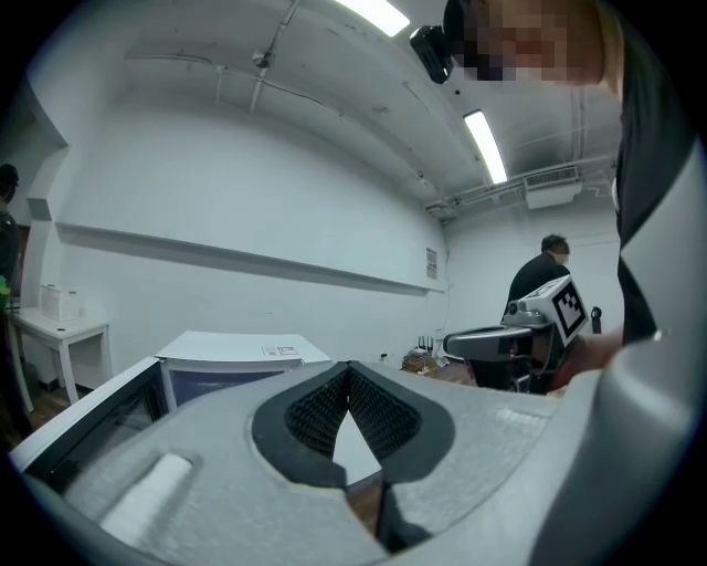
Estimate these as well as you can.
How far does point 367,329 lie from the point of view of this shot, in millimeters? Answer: About 2159 millimeters.
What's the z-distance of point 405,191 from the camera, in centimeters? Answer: Around 270.2 centimeters.
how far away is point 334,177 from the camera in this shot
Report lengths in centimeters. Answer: I'd estimate 181.7 centimeters.
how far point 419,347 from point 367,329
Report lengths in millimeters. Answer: Just about 1266 millimeters.
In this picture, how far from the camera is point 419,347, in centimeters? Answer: The depth is 273.4 centimeters.
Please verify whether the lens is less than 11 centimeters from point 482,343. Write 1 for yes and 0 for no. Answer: 0
